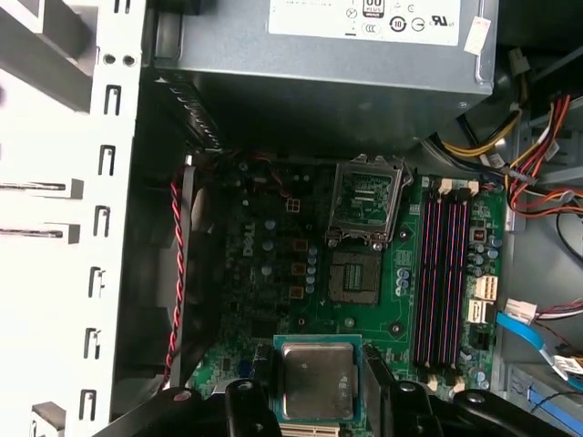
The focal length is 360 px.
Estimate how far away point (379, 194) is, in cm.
28.5
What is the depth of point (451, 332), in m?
0.280
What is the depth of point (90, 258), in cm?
12.9
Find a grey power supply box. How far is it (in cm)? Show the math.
Position in the image: (367, 75)
Endpoints: (179, 77), (493, 77)
Size in the image = 493 − 179 = 314 px
Real size ≈ 13.0 cm
Depth = focal length × real size ÷ size in the image = 360 × 13.0 ÷ 314 = 14.9 cm
